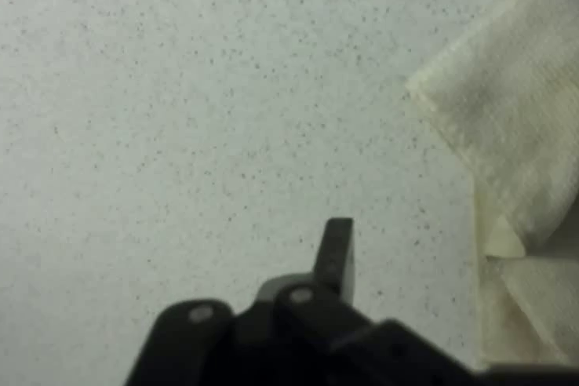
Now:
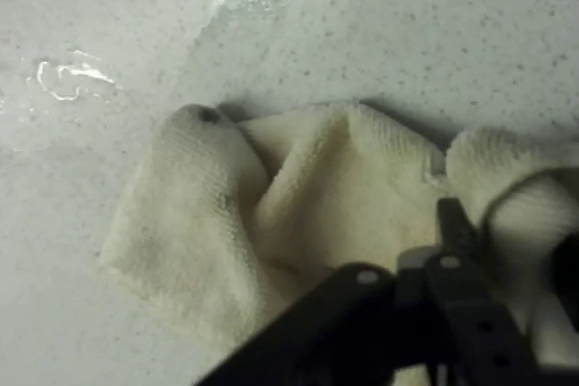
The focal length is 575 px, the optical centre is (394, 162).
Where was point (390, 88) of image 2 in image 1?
out of view
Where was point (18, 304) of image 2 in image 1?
[76, 94]
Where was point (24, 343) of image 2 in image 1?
[57, 139]
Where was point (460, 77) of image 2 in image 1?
out of view
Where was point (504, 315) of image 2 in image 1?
on the gripper
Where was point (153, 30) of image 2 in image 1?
out of view
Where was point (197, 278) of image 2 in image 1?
[515, 146]
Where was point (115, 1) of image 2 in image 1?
out of view
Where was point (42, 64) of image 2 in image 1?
out of view
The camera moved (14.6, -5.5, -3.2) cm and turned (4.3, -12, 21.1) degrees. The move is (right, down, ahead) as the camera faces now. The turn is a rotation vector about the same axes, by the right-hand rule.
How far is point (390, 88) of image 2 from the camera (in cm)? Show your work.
Same point in image 1: out of view, so can't triangulate
Depth by eye: about 21.4 cm
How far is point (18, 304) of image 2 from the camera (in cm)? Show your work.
Same point in image 1: (76, 94)
Lens distortion: small
Corrected for the turn = (76, 94) rotated by (-4.3, 12, -21.1) degrees = (221, 229)
Shift in x = 221 - 18 = 203 px
Pixels from centre = 221 - 394 = -173 px
Depth = (focal length * move right - pixels from centre * move ahead) / shift = (575 * 14.6 - (-173) * (-3.2)) / 203 = (8395 - 553.6) / 203 = 7841.4 / 203 = 38.6 cm
